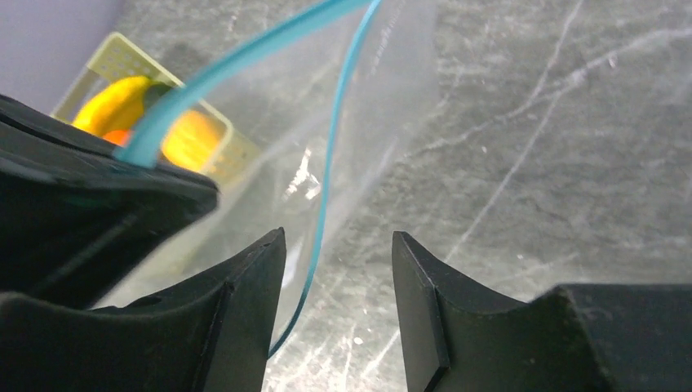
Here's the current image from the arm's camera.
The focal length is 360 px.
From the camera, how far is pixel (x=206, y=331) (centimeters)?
6.8 centimeters.
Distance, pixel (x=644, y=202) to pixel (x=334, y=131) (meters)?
0.302 meters.
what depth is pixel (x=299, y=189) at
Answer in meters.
0.414 meters.
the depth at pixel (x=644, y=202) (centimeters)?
29.4 centimeters.
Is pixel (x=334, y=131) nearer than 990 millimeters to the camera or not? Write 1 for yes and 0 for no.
1
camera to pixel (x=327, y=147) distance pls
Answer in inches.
16.1 inches.
